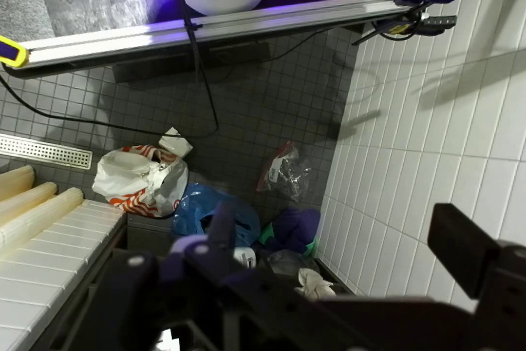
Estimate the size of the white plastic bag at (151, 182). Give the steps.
Real size ≈ 32.1 cm
Opposite edges: (98, 165), (183, 193)
Apparent size = √((183 − 98)² + (193 − 165)²) = 89 px
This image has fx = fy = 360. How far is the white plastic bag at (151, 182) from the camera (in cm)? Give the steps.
Depth = focal length × real size / apparent size = 360 × 32.1 / 89 = 129.8 cm
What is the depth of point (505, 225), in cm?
69.7
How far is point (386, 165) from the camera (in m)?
1.15
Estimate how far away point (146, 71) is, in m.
1.30
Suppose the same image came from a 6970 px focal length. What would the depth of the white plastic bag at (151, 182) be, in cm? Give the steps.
Depth = focal length × real size / apparent size = 6970 × 32.1 / 89 = 2513.9 cm
